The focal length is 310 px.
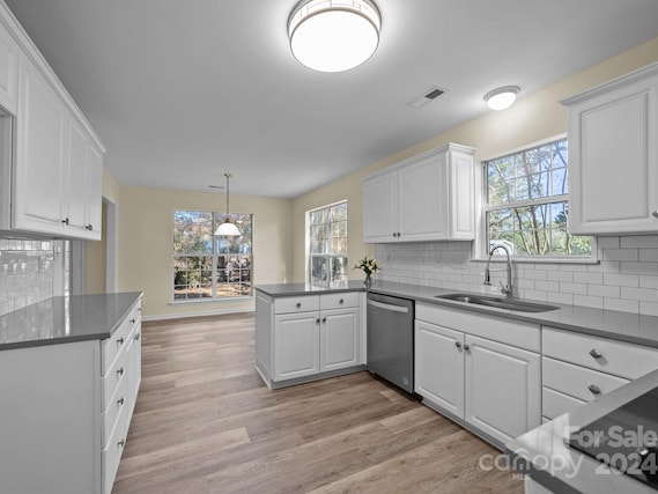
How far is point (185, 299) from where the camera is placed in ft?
19.4

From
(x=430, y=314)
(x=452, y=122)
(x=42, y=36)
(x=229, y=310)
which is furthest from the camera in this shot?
(x=229, y=310)

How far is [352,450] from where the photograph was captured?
1991 mm

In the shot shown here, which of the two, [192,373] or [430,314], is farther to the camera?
[192,373]

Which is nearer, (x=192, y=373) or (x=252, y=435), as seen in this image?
(x=252, y=435)

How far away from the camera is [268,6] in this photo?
1.54 m

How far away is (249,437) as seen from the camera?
2.09 m

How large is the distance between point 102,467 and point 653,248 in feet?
10.5

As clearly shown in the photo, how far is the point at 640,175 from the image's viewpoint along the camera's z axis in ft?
5.55

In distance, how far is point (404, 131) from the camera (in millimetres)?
3224

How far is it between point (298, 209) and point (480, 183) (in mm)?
4199

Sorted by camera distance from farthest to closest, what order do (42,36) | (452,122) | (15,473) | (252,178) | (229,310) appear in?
1. (229,310)
2. (252,178)
3. (452,122)
4. (42,36)
5. (15,473)

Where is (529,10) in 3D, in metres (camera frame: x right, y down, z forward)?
(1.04, -1.23, 1.66)

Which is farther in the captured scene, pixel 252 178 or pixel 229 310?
pixel 229 310

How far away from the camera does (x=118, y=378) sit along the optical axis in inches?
68.0

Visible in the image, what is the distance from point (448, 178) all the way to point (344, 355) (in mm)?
1978

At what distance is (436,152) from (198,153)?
109 inches

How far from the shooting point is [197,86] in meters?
2.23

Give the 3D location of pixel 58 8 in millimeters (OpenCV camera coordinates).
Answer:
(-1367, -1202, 1470)

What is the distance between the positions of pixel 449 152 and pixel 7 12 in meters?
2.91

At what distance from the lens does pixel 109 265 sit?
4.98 meters

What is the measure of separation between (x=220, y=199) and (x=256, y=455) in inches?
202

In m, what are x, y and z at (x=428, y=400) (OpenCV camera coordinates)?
(0.81, 1.26, 2.55)
